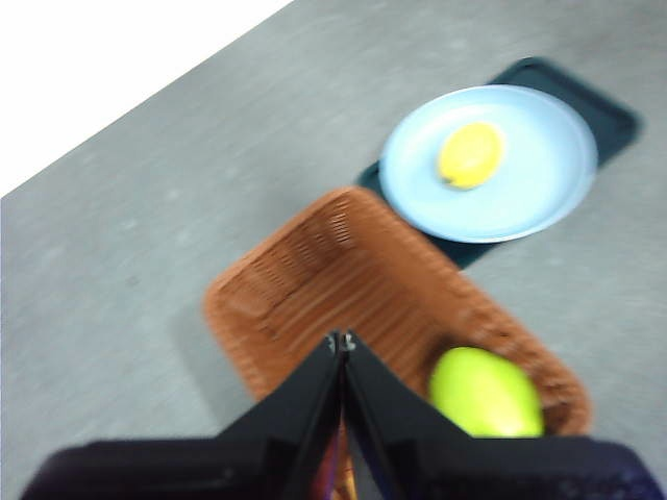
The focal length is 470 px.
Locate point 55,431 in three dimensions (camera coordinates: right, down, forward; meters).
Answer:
(-0.293, 0.186, 0.486)

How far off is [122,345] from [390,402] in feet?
1.643

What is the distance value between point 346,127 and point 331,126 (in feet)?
0.066

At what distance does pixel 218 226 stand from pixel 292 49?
30.4 centimetres

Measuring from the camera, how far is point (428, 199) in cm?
50.2

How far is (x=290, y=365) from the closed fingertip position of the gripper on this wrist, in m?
0.321

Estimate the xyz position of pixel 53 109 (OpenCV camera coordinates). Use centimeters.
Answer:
(-38.9, -19.1, 64.3)

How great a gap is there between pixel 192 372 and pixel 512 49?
20.81 inches

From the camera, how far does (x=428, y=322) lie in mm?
433

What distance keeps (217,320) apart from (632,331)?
358 mm

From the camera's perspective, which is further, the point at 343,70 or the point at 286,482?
the point at 343,70

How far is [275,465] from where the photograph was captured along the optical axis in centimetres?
5.7

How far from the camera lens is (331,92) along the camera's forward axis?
629 millimetres

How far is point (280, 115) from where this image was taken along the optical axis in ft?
2.076

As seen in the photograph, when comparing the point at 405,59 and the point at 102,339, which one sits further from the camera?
the point at 405,59

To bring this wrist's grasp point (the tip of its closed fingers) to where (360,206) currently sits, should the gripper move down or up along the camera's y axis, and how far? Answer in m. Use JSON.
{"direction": "up", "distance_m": 0.070}

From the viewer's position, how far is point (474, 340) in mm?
397

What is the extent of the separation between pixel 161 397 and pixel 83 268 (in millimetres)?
217

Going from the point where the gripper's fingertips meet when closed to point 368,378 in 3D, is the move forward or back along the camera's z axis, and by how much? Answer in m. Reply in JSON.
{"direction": "back", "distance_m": 0.033}

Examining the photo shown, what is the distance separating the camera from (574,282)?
430mm

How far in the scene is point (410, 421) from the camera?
0.272ft

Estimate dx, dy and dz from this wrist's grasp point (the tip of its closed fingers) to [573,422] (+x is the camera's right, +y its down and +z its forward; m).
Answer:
(0.159, 0.091, 0.193)

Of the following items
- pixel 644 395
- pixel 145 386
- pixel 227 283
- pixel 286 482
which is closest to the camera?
pixel 286 482

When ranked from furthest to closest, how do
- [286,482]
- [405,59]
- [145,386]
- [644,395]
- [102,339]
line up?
[405,59] > [102,339] > [145,386] > [644,395] > [286,482]

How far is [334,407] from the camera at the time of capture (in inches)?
4.23

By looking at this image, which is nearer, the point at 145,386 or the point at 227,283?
the point at 227,283

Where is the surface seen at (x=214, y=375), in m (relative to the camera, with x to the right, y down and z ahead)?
(-0.127, 0.125, 0.474)
